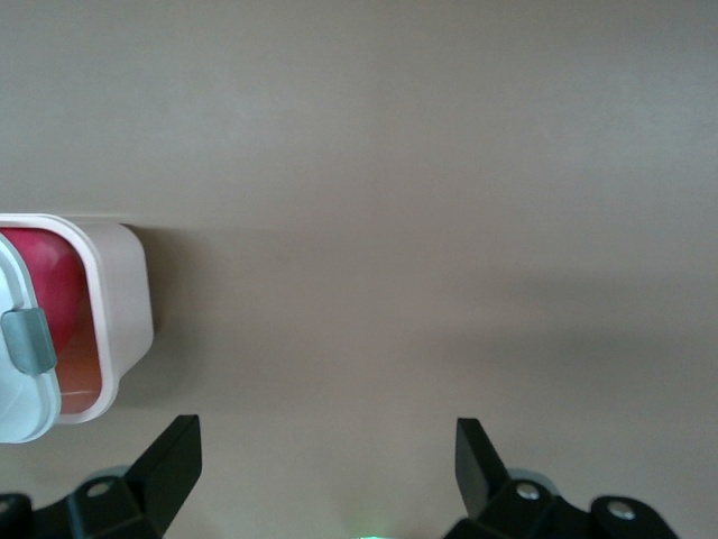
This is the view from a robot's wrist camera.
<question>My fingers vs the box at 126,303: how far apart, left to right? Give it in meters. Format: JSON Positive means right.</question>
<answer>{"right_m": -0.263}</answer>
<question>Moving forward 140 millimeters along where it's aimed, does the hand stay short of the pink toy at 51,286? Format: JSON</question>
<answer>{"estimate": true}</answer>
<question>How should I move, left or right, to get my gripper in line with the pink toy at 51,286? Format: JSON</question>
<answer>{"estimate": "left"}</answer>
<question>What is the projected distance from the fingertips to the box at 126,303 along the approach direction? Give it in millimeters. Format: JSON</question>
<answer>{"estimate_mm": 346}</answer>
